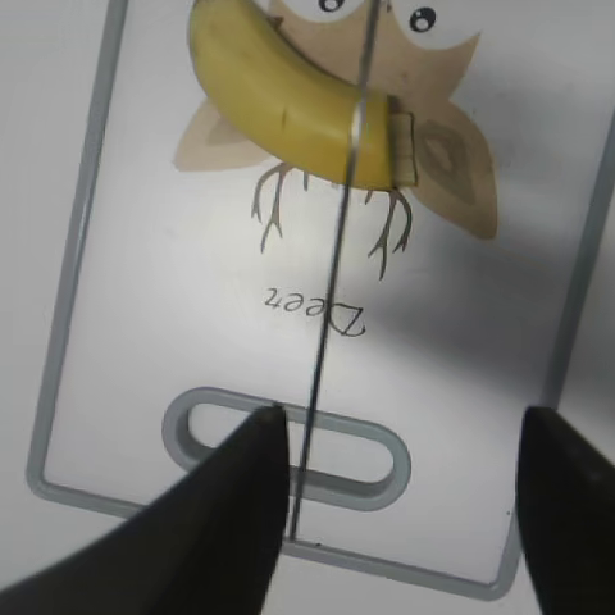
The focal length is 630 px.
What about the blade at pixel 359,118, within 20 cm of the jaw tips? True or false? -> true
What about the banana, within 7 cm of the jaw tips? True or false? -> false
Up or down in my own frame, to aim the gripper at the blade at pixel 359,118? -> up
